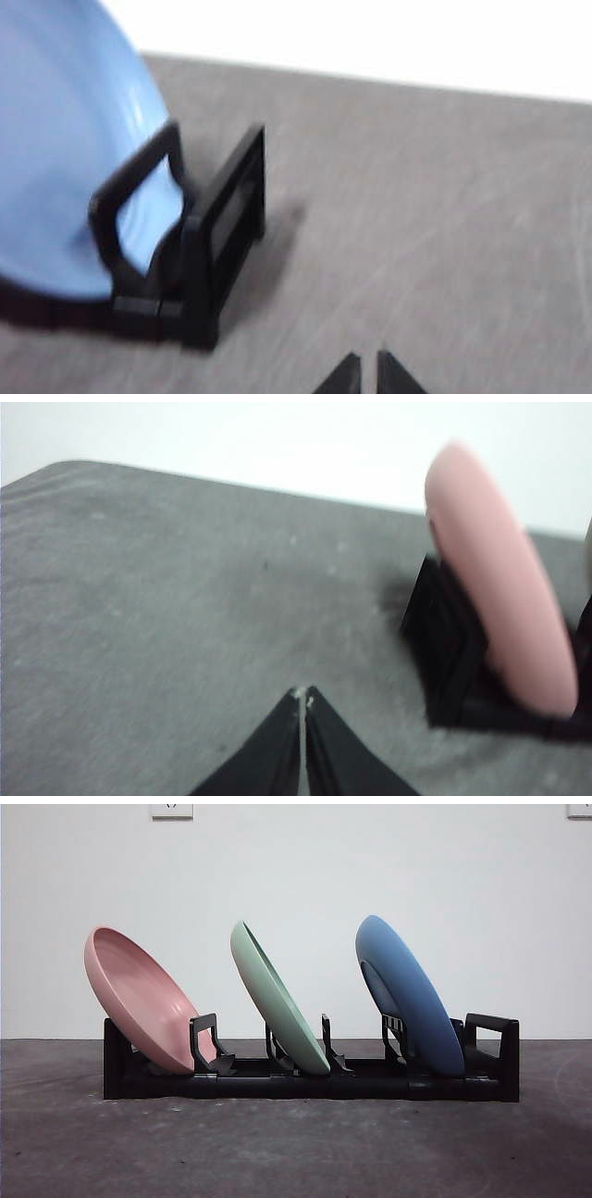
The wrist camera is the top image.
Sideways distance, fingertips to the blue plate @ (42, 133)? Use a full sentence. The lateral move that lines the hand up with the blue plate @ (42, 133) is 0.178 m to the left.
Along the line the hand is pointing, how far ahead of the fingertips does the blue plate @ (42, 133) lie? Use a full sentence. The approach depth from the fingertips to the blue plate @ (42, 133) is about 0.197 m.
